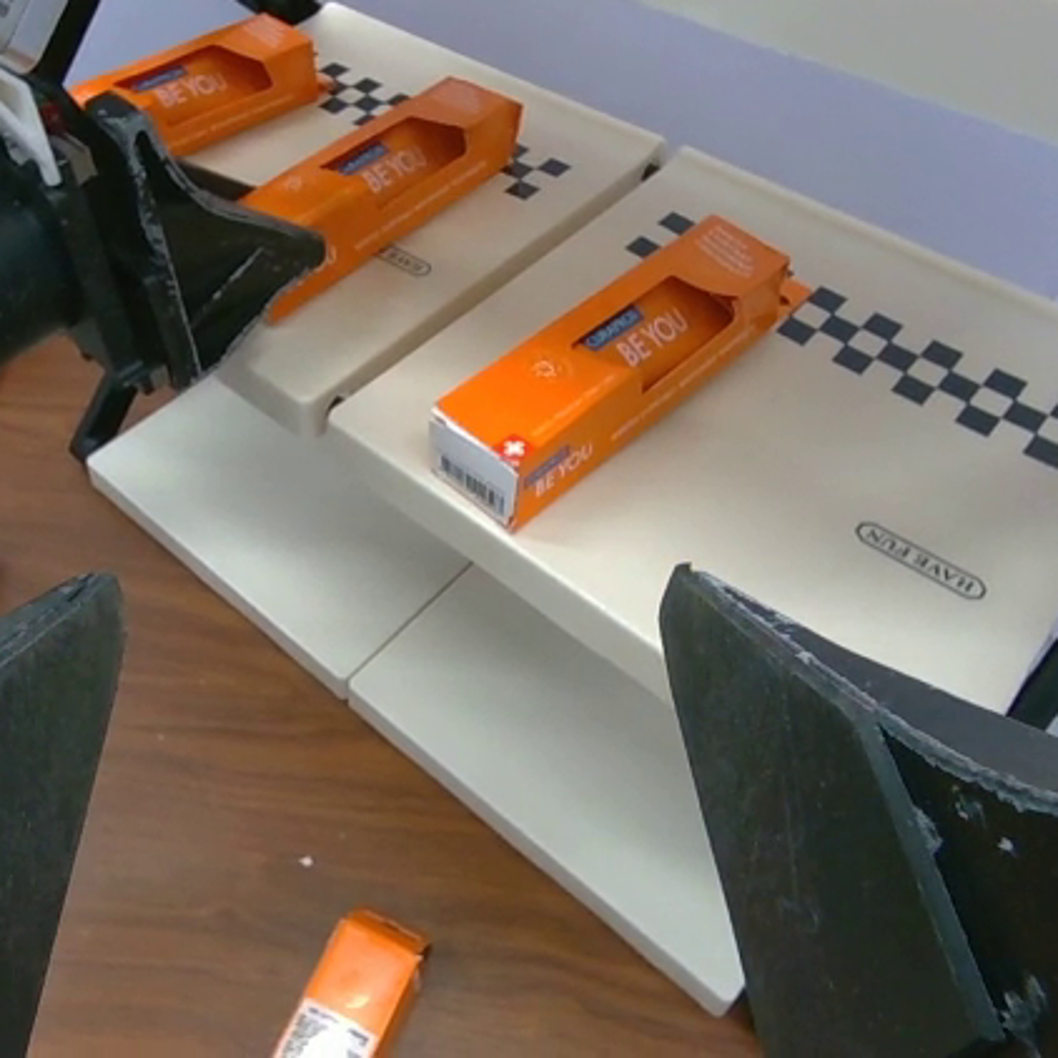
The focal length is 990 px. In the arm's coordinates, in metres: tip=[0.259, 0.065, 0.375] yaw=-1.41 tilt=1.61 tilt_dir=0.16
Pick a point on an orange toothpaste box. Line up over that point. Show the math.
Orange toothpaste box: pixel (424, 154)
Where the gripper would land: (409, 896)
Error right in the image: about 0.010 m
Error up in the image: about 0.308 m
Image right, in the arm's axes = (cos(yaw), sin(yaw)) = (cos(-1.41), sin(-1.41)) = (0.160, -0.987)
Image up, in the arm's axes = (-sin(yaw), cos(yaw)) = (0.987, 0.160)
Move = error right * image right + error up * image up = 0.010 * (0.160, -0.987) + 0.308 * (0.987, 0.160) = (0.306, 0.039) m
Goal = tip + move = (0.259, 0.065) + (0.306, 0.039) = (0.565, 0.104) m
Distance to move = sqrt(0.306^2 + 0.039^2) = 0.308 m
Lined up to begin with (within 0.02 m)? 0.308 >= 0.02, so no
